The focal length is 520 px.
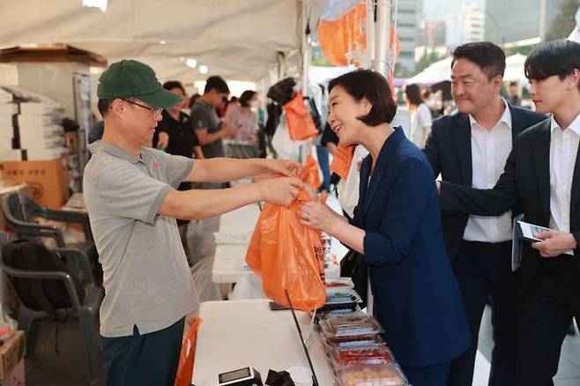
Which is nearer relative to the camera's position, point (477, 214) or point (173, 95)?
point (173, 95)

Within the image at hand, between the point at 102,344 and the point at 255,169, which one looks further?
the point at 255,169

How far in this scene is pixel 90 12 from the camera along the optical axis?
10.9 feet

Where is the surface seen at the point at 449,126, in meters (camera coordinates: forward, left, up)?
(2.50, -0.76, 0.32)

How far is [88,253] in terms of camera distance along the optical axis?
447 cm

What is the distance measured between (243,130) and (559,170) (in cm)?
863

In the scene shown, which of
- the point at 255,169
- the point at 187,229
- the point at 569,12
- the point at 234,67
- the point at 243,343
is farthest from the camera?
the point at 234,67

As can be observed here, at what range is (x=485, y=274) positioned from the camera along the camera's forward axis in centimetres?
239

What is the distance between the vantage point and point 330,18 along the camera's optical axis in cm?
316

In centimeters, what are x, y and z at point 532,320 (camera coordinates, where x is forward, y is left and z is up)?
(219, -102, -53)

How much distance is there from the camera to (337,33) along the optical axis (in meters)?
3.57

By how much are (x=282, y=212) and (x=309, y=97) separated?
340cm

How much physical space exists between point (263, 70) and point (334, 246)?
6538mm

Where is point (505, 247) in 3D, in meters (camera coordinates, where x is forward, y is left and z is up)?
(2.40, -0.99, -0.25)

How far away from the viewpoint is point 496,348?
2.60 m

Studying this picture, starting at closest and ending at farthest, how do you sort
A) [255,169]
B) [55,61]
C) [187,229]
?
1. [255,169]
2. [187,229]
3. [55,61]

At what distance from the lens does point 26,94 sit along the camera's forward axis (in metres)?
5.76

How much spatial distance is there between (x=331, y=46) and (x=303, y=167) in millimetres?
1883

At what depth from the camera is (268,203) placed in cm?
172

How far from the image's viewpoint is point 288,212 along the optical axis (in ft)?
5.50

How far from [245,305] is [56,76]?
5.60m

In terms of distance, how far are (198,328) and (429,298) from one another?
0.83 metres

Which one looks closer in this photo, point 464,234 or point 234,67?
point 464,234
